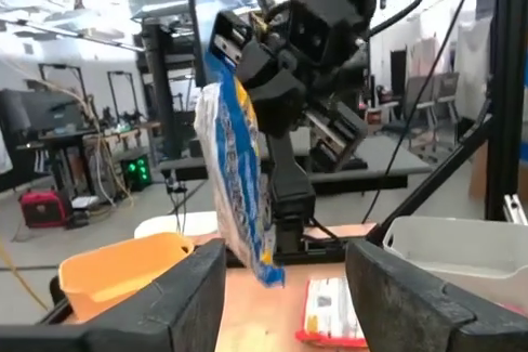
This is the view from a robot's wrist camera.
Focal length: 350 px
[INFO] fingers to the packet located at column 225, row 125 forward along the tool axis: 0.092 metres.
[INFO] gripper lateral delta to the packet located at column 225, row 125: 0.028 metres to the left.
